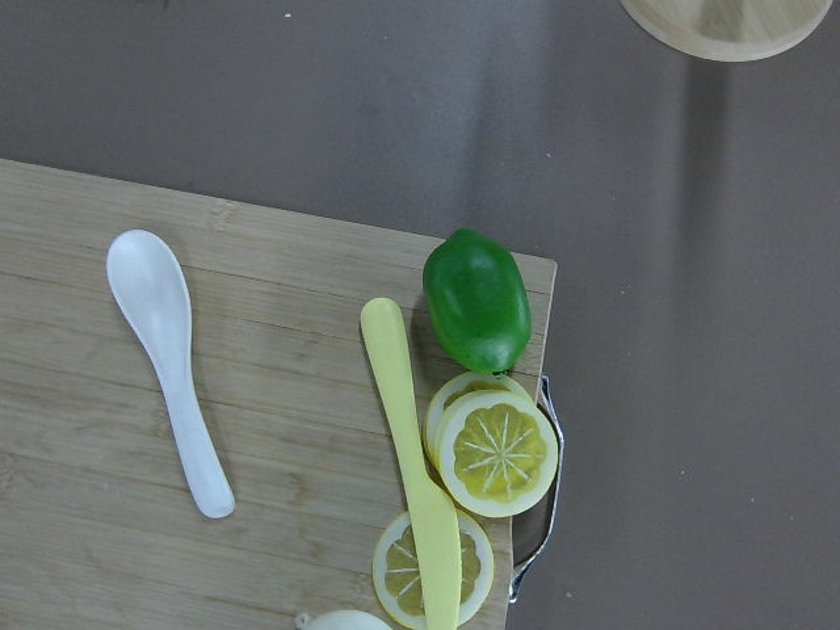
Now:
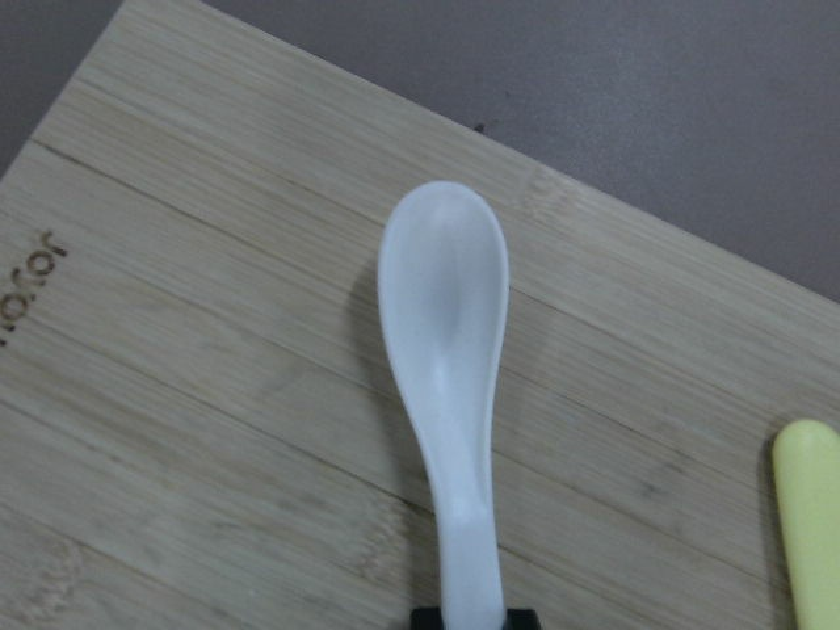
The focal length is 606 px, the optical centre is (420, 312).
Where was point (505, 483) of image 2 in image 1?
[222, 372]
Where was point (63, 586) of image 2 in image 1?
[7, 475]
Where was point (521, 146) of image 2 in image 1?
[210, 189]
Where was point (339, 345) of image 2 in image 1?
[121, 324]
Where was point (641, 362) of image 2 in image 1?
[286, 291]
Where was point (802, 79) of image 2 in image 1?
[373, 102]
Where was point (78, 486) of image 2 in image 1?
[3, 427]
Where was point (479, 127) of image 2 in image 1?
[188, 185]
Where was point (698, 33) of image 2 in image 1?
[305, 93]
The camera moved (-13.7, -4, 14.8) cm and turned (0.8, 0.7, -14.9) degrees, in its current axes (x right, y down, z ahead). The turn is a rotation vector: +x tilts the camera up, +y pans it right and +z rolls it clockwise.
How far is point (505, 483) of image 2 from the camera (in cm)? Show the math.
Same point in image 1: (222, 372)
Lens distortion: small
With the camera's turn undone = (222, 372) rotated by (-0.8, -0.7, 14.9) degrees = (204, 327)
Disparity in x = 204 - 505 = -301 px
Pixels from centre = 204 - 420 = -216 px
Depth = (focal length * move right - pixels from centre * move ahead) / disparity = (606 * (-13.7) - (-216) * 14.8) / (-301) = (-8302.2 - (-3196.8)) / (-301) = -5105.4 / (-301) = 17.0 cm
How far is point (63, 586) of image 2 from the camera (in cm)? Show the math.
Same point in image 1: (7, 475)
Lens distortion: small
With the camera's turn undone = (7, 475) rotated by (-0.8, -0.7, 14.9) degrees = (-35, 371)
Disparity in y = 371 - 586 = -215 px
Pixels from centre = 371 - 312 = 59 px
Depth = (focal length * move down - pixels from centre * move ahead) / disparity = (606 * (-4) - 59 * 14.8) / (-215) = (-2424 - 873.2) / (-215) = -3297.2 / (-215) = 15.3 cm
